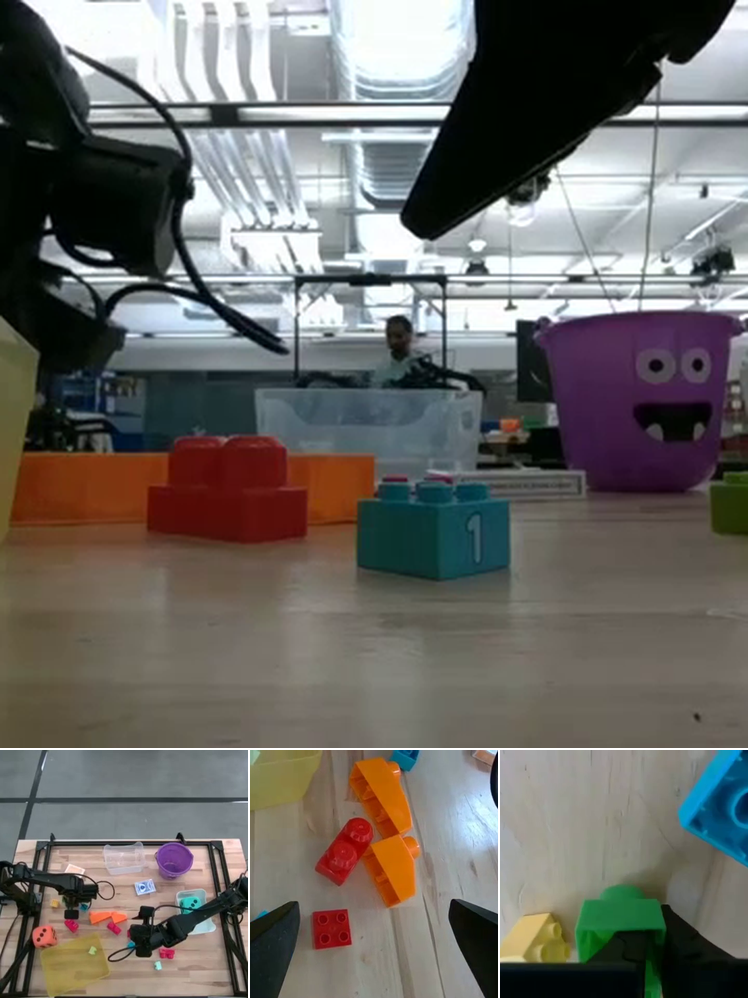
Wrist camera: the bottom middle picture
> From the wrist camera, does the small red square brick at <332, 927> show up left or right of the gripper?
left
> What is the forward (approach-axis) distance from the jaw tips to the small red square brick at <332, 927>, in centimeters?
7.2
